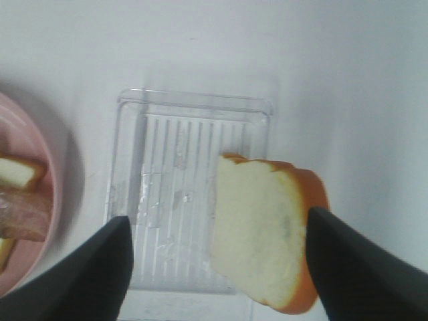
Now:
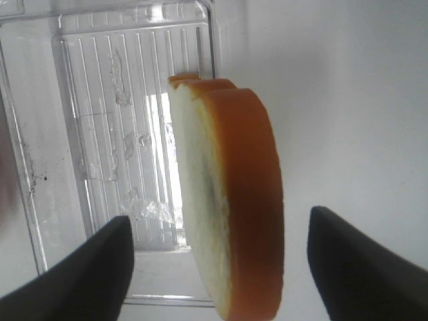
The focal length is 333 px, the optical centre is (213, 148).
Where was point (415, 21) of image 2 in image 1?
[378, 145]
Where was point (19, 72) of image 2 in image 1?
[102, 133]
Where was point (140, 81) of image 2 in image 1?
[196, 154]
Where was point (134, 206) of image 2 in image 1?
[169, 251]
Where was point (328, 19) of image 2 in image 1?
[327, 135]
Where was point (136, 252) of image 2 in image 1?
[162, 292]
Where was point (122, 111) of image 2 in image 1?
[177, 173]
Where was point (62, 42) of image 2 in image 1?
[144, 118]
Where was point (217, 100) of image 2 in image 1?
[295, 172]
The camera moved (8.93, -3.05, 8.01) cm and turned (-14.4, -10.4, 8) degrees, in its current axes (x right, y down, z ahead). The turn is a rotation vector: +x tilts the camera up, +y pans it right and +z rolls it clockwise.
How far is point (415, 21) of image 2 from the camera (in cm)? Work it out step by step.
In image 1: (378, 145)
Lens distortion: small
Without the rotation = (378, 145) rotated by (14.4, 10.4, -8) degrees = (463, 21)
Parallax in x = 463 − 415 = 48 px
Pixels from centre = 463 − 213 = 250 px
Depth = (focal length × move right − pixels from centre × move ahead) ÷ parallax = (333 × 8.93 − 250 × 8.01) ÷ 48 = (2973.69 − 2002.5) ÷ 48 = 971.19 ÷ 48 = 20.2 cm
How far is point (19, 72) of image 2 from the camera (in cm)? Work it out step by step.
In image 1: (102, 133)
Lens distortion: small
Without the rotation = (102, 133) rotated by (14.4, 10.4, -8) degrees = (156, 61)
Parallax in x = 156 − 19 = 137 px
Pixels from centre = 156 − 213 = -57 px
Depth = (focal length × move right − pixels from centre × move ahead) ÷ parallax = (333 × 8.93 − (-57) × 8.01) ÷ 137 = (2973.69 − (-456.57)) ÷ 137 = 3430.26 ÷ 137 = 25.0 cm
